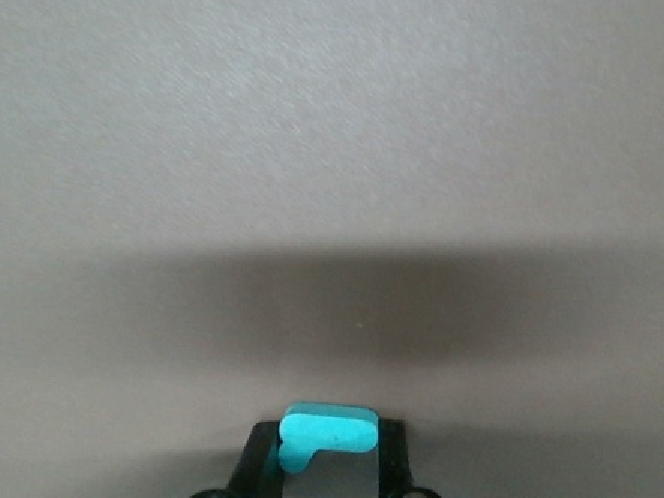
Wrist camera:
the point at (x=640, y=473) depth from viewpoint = 15.3 cm
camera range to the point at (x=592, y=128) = 14.2 cm
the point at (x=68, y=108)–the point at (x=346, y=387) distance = 9.9 cm
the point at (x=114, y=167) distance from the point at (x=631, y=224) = 13.2 cm
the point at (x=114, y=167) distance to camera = 14.8 cm
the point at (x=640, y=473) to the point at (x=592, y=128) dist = 9.4 cm
